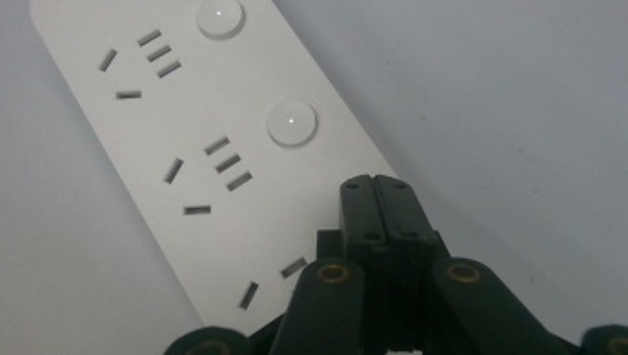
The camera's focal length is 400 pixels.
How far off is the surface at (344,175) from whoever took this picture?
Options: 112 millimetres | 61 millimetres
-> 112 millimetres
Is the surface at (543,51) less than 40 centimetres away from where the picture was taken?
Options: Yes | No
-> Yes
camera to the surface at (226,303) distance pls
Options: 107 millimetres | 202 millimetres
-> 107 millimetres
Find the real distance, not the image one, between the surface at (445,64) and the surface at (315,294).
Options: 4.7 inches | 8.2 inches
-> 4.7 inches
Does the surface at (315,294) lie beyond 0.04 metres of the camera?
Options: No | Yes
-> Yes
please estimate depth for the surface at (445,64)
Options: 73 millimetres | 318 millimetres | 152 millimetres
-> 152 millimetres
